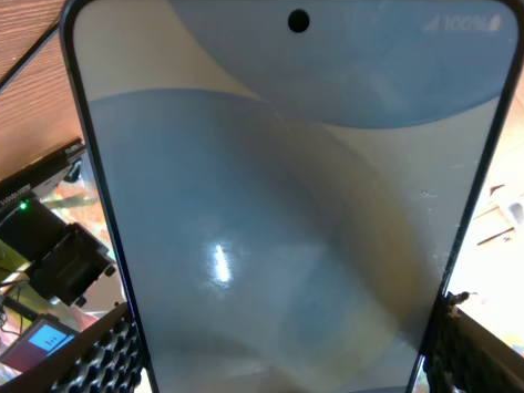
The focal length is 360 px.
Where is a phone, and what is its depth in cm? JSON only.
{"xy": [293, 115], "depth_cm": 6.6}
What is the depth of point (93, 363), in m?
0.064
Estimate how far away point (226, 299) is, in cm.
8.5
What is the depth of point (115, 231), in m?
0.077
